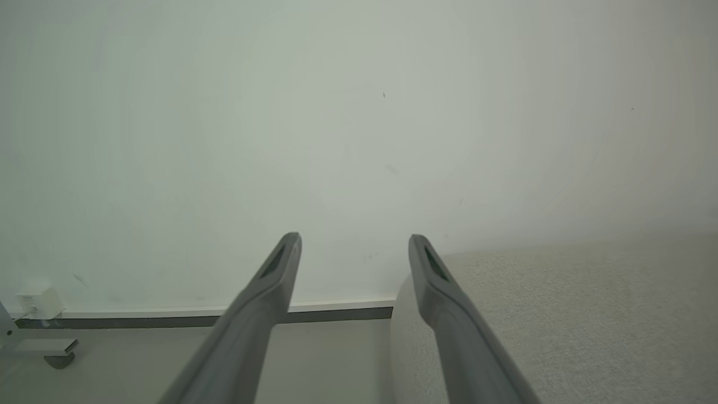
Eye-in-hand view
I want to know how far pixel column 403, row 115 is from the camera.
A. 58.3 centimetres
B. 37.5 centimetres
A. 58.3 centimetres
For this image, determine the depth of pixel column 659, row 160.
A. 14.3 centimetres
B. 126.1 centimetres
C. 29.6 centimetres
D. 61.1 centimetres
D. 61.1 centimetres
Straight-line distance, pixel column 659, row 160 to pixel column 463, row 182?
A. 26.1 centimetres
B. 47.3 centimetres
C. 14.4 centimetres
B. 47.3 centimetres
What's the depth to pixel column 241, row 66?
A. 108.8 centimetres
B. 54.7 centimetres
B. 54.7 centimetres
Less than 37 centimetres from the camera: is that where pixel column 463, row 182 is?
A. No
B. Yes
A. No
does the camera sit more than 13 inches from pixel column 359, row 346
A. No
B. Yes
B. Yes
